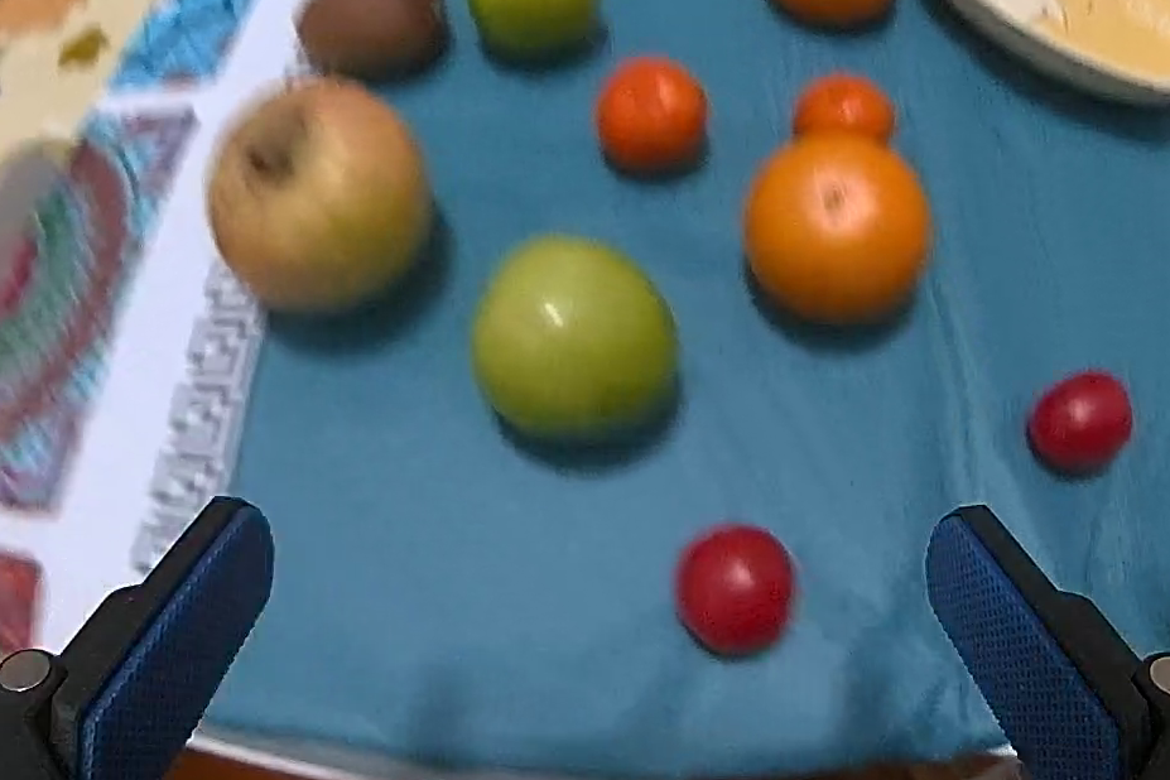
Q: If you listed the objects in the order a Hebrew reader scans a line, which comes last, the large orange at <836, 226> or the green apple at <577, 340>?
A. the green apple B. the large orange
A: A.
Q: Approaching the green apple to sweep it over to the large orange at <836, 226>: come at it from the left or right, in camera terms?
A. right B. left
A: B.
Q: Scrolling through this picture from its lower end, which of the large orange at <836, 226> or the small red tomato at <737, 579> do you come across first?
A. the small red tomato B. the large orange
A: A.
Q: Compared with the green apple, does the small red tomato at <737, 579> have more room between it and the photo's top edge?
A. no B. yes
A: B.
